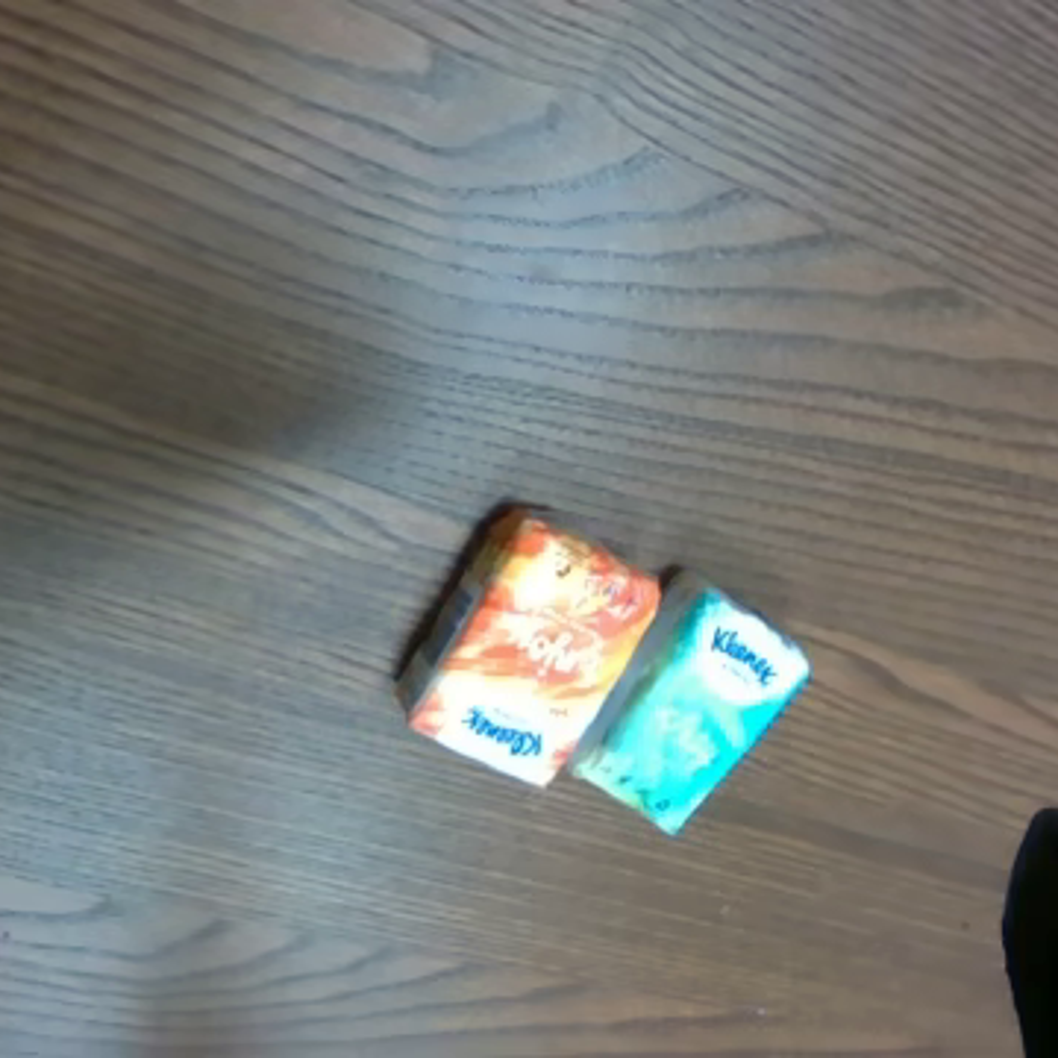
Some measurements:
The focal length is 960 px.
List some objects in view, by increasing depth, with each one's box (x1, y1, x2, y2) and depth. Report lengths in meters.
1. orange tissue pack: [400, 508, 658, 788], 0.287 m
2. teal tissue pack: [573, 573, 811, 835], 0.298 m

